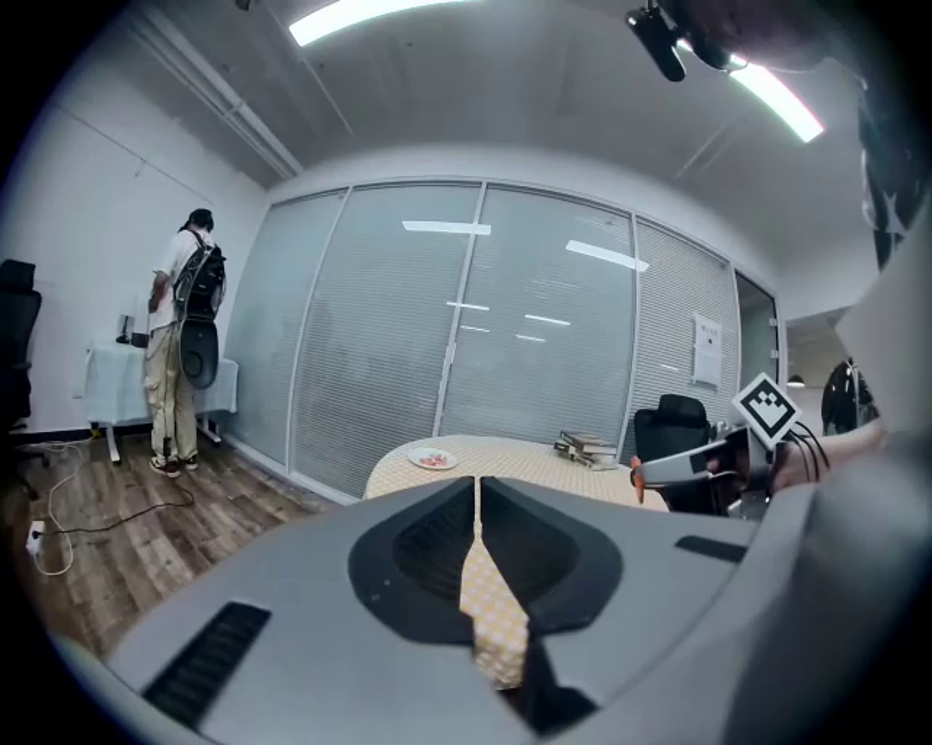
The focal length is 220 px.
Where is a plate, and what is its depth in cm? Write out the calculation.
Position in the image: (431, 459)
Opposite edges: (409, 459), (456, 459)
Size in pixels = 456 - 409 = 47 px
Physical size: about 14.7 cm
Depth = focal length * physical size / size in pixels = 220 * 14.7 / 47 = 68.8 cm
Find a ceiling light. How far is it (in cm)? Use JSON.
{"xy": [574, 246], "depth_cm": 122.2}
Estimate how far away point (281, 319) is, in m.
1.363
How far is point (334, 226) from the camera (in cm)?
136.3
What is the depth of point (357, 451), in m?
1.280
